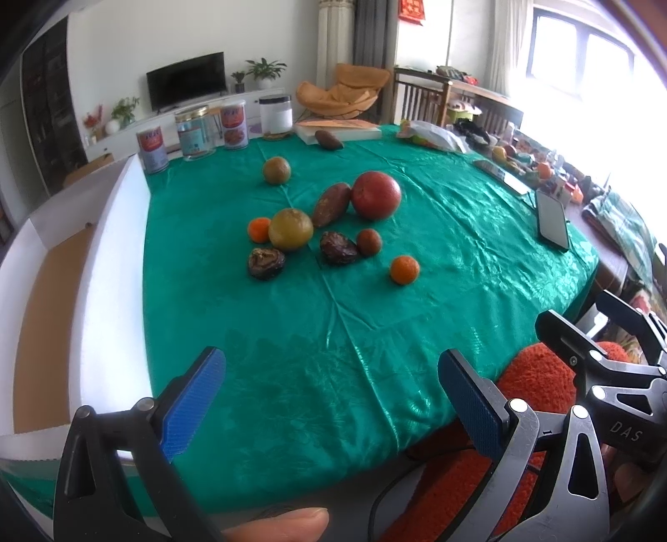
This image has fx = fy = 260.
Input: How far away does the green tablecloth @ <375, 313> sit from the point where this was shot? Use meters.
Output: I'd estimate 0.248 meters.
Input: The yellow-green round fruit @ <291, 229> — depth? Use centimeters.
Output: 27.4 centimeters.
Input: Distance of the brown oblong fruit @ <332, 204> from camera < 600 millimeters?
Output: Yes
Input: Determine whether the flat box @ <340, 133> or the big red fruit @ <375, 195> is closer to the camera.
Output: the big red fruit
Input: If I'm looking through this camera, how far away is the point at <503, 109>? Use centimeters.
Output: Its depth is about 211.8 centimeters.
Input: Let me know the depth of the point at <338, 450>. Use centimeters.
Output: About 16.2 centimeters from the camera.
